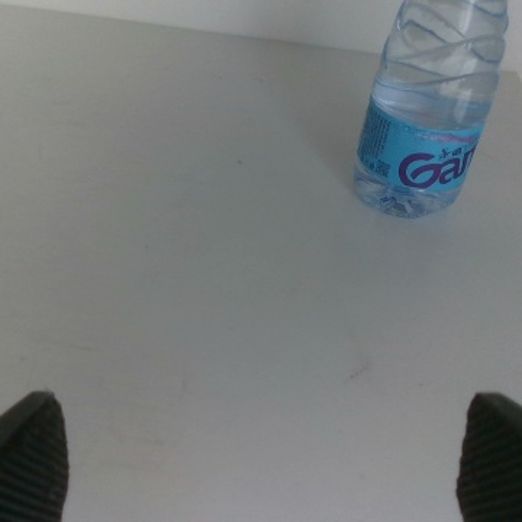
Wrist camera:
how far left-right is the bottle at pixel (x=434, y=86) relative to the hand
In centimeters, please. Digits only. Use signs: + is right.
+9.9
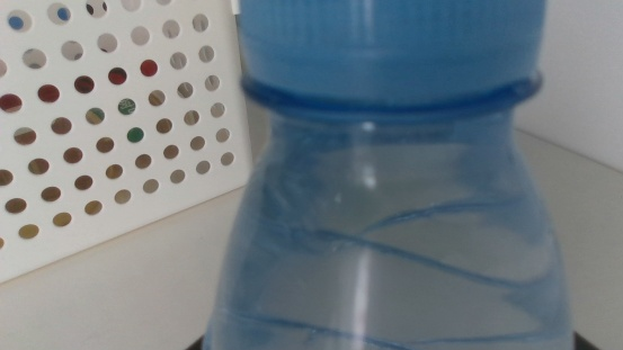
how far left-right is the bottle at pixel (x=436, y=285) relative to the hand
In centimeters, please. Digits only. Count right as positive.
+3.7
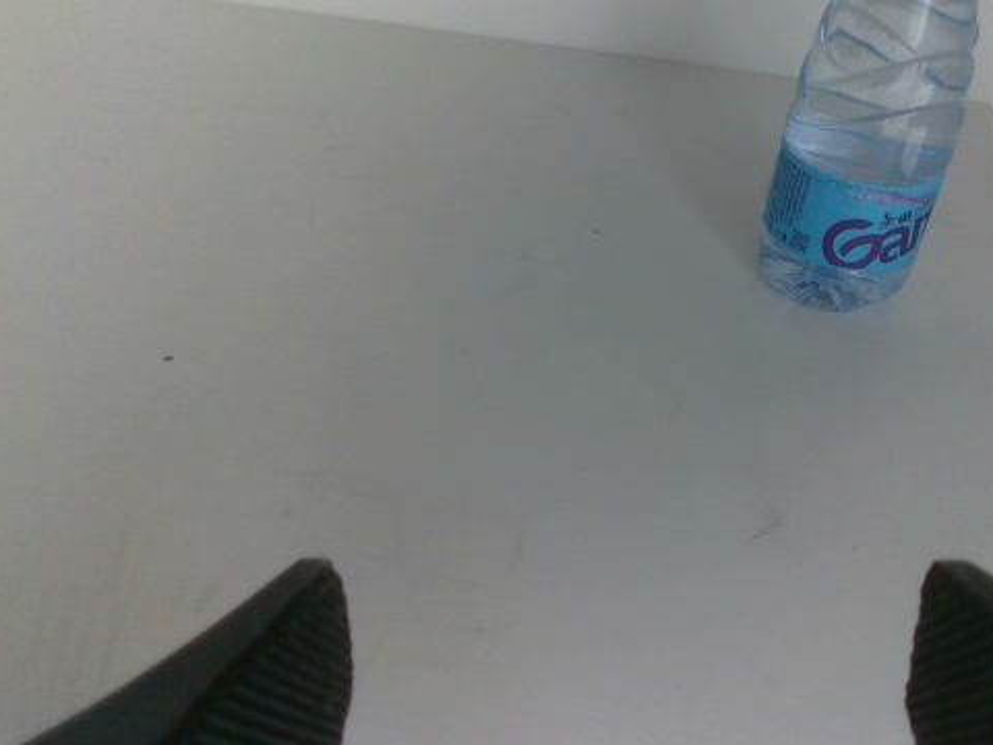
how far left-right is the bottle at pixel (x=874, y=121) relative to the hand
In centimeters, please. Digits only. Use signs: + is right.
+9.9
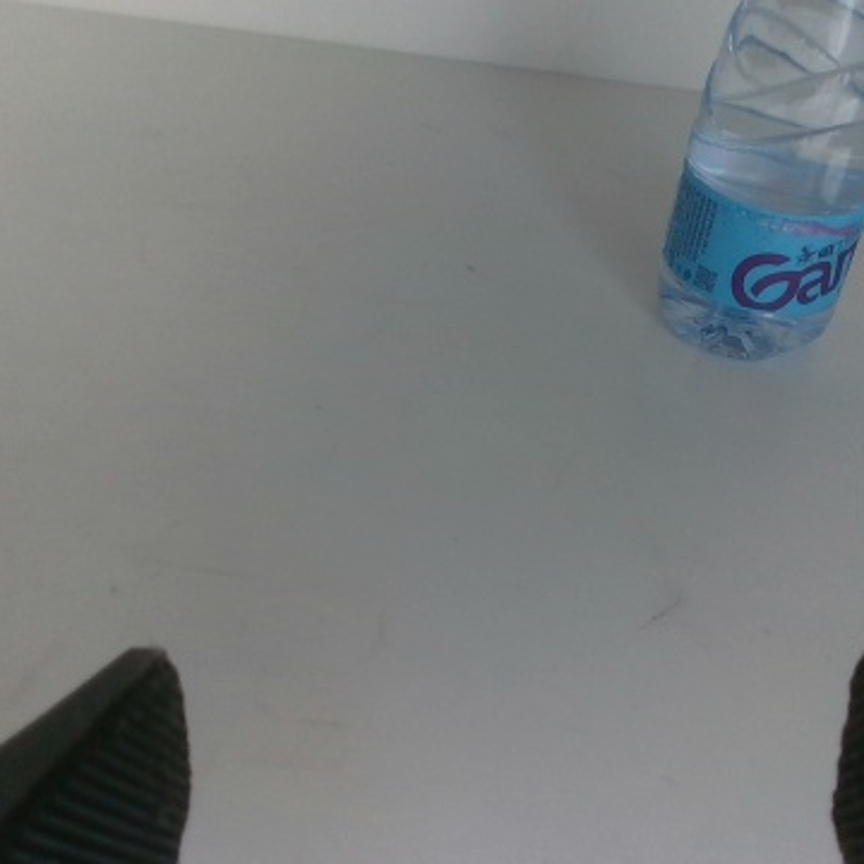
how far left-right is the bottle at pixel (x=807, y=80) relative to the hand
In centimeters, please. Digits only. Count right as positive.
+10.1
